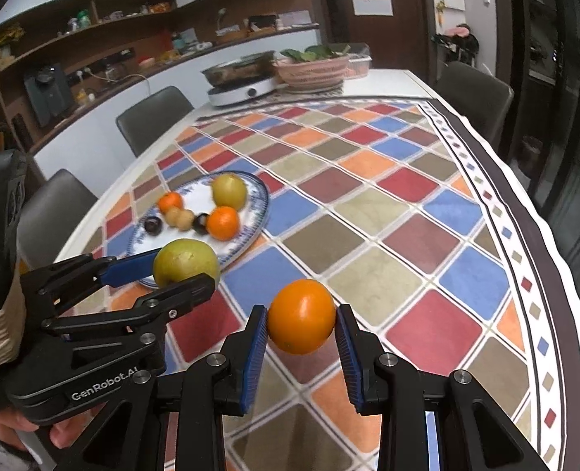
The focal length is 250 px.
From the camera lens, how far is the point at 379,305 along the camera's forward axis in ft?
0.680

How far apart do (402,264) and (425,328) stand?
0.070 meters

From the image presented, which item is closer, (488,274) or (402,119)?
(488,274)

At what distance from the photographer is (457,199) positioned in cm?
27.6

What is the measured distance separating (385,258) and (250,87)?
0.698m

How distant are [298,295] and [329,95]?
0.695 meters

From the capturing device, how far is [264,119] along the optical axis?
0.583 metres

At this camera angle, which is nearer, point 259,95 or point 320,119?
point 320,119

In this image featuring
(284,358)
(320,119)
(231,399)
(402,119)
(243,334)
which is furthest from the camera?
(320,119)

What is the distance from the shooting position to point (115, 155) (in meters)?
1.003

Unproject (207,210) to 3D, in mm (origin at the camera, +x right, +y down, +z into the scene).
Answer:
(-117, -36, 350)

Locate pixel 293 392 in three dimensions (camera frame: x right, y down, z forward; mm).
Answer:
(2, 120, 170)

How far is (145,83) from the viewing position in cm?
109.7

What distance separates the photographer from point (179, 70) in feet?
4.436

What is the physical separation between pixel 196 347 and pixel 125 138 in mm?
884

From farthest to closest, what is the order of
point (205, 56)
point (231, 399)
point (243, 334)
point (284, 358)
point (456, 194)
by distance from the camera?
point (205, 56) → point (456, 194) → point (284, 358) → point (243, 334) → point (231, 399)

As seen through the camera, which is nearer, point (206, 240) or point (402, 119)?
point (206, 240)

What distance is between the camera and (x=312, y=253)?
0.860 feet

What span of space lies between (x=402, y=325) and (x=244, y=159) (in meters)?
0.374

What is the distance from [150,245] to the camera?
1.058ft

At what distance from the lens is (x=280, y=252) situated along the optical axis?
272 millimetres

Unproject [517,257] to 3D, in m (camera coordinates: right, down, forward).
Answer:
(0.251, 0.022, 0.198)

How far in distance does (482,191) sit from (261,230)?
30.6cm
